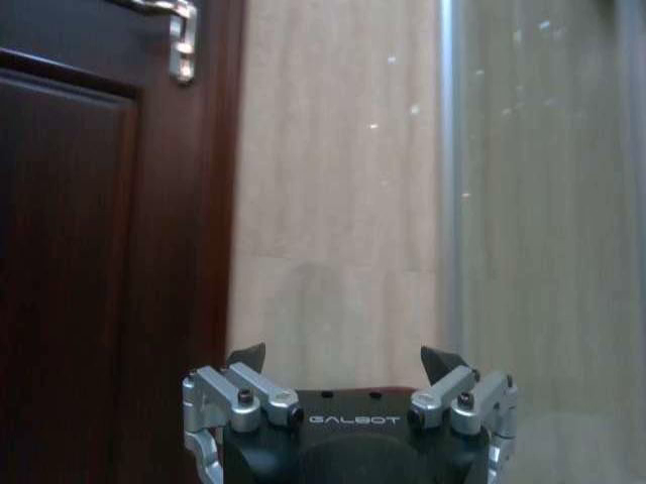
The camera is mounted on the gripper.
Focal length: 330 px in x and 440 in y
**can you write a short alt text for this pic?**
a robot gripper faces a pale wall beside a dark brown door.

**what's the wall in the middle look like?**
beige with faint vertical streaks

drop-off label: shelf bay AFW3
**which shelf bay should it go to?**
bay AFW3

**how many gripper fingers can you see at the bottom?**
two

**Would the surface at [202, 304] be farther from the viewpoint than the surface at [425, 118]? (Y/N)**
N

